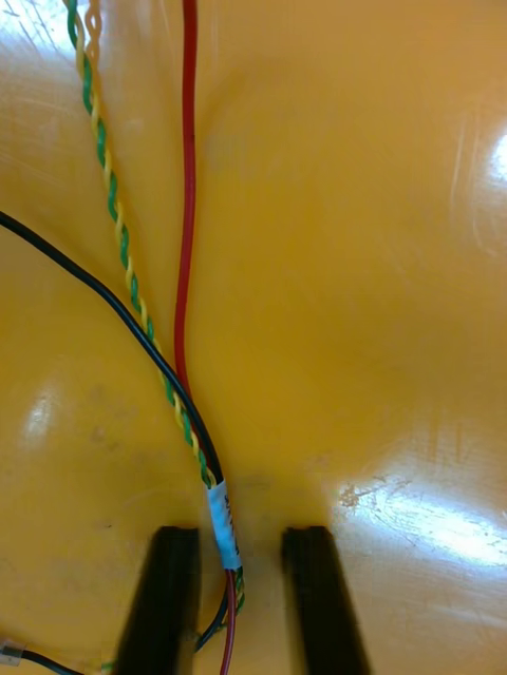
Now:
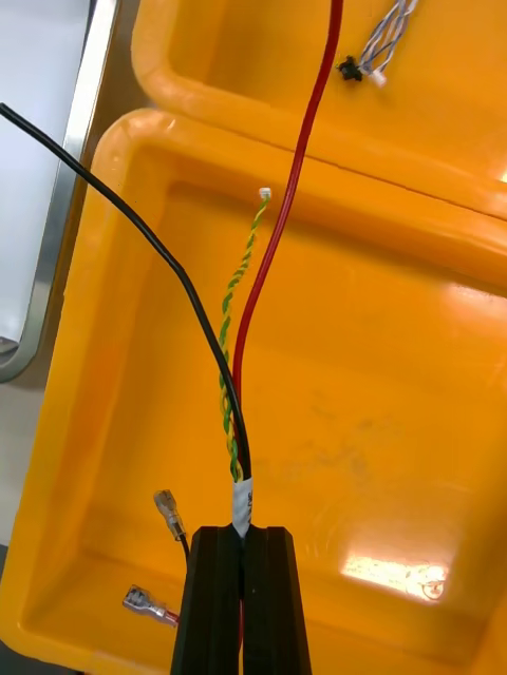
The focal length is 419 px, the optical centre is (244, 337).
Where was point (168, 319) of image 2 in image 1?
out of view
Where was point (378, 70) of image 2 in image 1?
out of view
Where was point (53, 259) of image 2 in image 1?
out of view
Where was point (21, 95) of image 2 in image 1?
out of view
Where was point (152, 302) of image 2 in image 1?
out of view
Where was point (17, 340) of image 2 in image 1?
out of view
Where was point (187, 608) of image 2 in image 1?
on the gripper
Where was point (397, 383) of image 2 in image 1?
[339, 370]
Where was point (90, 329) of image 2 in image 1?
out of view
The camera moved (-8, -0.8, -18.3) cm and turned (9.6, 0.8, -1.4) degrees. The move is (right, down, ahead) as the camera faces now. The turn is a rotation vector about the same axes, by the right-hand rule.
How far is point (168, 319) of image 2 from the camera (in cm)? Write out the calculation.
Same point in image 1: out of view, so can't triangulate
Depth ≈ 26.3 cm
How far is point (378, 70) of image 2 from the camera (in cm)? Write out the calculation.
Same point in image 1: out of view, so can't triangulate
Depth ≈ 22.7 cm
